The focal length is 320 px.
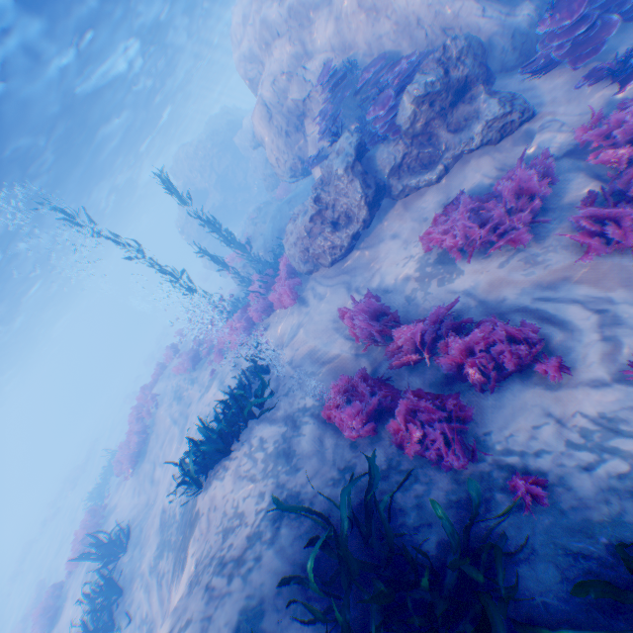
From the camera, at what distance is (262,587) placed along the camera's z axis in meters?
3.78

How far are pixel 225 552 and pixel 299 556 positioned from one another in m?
1.46

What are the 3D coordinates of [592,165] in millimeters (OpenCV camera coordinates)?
(4644, -2534, 5316)

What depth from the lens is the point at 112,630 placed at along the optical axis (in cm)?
892

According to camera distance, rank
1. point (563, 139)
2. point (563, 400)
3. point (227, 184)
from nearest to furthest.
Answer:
point (563, 400) < point (563, 139) < point (227, 184)

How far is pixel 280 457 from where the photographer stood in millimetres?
5777

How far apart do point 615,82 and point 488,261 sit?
3.96 metres

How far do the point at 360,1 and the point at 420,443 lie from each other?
457 inches

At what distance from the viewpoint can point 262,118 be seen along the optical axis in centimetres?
1285

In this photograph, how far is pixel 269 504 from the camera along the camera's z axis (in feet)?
16.4

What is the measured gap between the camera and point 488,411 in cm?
430

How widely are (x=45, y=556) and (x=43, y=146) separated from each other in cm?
3049

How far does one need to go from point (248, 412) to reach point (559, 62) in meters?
10.1

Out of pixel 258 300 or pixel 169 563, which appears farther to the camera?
pixel 258 300

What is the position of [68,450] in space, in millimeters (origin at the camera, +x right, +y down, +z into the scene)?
(-44816, 24242, 57250)

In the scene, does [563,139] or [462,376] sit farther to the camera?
[563,139]

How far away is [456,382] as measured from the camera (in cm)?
499

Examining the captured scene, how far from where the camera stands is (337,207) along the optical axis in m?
8.86

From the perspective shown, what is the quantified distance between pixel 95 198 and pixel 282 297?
83.3 feet

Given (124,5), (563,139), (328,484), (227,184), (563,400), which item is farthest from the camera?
(227,184)

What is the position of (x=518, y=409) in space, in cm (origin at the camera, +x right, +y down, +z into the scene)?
(259, 120, 405)

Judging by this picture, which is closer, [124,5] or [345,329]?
[345,329]

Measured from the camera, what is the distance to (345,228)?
29.4ft
